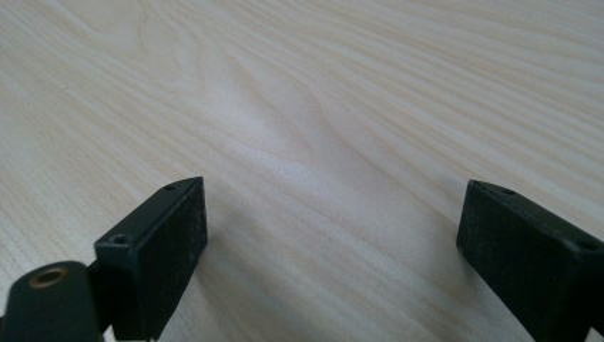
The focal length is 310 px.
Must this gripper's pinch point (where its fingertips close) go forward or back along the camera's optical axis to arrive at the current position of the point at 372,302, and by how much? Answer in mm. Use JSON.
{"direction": "back", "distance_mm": 19}

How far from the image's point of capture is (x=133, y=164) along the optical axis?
0.12 meters

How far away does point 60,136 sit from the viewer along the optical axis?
122mm

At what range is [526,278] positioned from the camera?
0.07 m

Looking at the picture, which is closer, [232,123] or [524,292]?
[524,292]

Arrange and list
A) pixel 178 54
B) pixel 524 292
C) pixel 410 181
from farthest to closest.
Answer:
pixel 178 54, pixel 410 181, pixel 524 292

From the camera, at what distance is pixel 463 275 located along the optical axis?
3.82 inches

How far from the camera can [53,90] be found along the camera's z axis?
0.437 feet

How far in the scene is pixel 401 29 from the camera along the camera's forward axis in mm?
153

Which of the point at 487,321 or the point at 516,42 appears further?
the point at 516,42

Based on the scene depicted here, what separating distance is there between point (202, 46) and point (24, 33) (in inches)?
3.51

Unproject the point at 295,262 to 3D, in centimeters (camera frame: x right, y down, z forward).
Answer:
(-0.2, 2.9, 9.9)

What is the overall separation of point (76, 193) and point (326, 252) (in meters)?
0.09

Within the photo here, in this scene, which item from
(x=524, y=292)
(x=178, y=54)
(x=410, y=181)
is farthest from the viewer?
(x=178, y=54)

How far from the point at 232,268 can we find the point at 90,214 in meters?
0.05

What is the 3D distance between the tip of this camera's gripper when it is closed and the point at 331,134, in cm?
2.3

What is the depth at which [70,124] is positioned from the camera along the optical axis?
0.408ft

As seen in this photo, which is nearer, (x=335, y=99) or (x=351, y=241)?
(x=351, y=241)

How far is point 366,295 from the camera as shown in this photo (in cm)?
9.4

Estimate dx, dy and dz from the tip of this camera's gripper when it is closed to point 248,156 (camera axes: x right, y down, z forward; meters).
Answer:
(-0.029, -0.012, 0.005)

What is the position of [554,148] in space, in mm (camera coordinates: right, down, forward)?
(98, -8, 119)

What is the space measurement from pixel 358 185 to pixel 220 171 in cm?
5.1

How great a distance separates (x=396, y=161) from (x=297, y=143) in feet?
0.13

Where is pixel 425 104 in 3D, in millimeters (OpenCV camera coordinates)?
(52, -28, 130)

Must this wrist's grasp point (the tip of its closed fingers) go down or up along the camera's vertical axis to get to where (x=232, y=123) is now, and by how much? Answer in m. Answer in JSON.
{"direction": "up", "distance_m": 0.026}

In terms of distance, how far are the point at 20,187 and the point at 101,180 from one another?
29 millimetres

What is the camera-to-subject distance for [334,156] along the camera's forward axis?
11.8 cm
